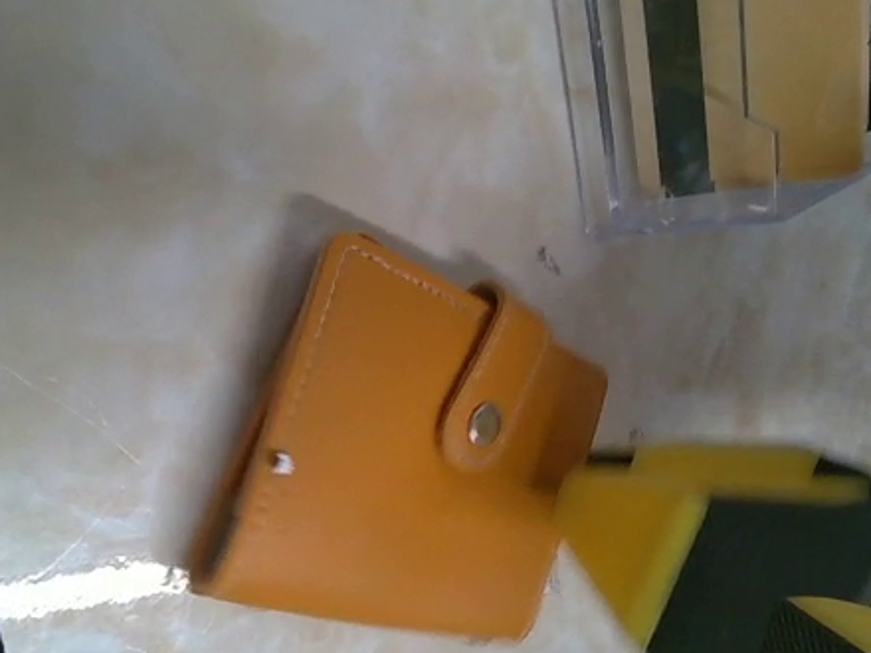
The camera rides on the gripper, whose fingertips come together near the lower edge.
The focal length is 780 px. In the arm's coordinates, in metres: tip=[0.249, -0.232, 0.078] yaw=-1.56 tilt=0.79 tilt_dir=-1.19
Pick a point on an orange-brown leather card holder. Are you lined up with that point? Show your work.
Orange-brown leather card holder: pixel (422, 420)
Where the gripper would land if lowered vertically: (133, 483)
Gap right in the picture ~ 0.058 m
Gap up in the picture ~ 0.004 m
Picture right, in the arm's axes = (cos(yaw), sin(yaw)) = (cos(-1.56), sin(-1.56)) = (0.011, -1.000)
Picture up, in the arm's axes = (-sin(yaw), cos(yaw)) = (1.000, 0.011)
Move = gap right * picture right + gap up * picture up = 0.058 * (0.011, -1.000) + 0.004 * (1.000, 0.011) = (0.005, -0.058) m
Goal = tip + move = (0.249, -0.232) + (0.005, -0.058) = (0.254, -0.290) m
Distance to move = sqrt(0.005**2 + (-0.058)**2) = 0.058 m
Lined up (within 0.02 m)? 0.058 >= 0.02, so no
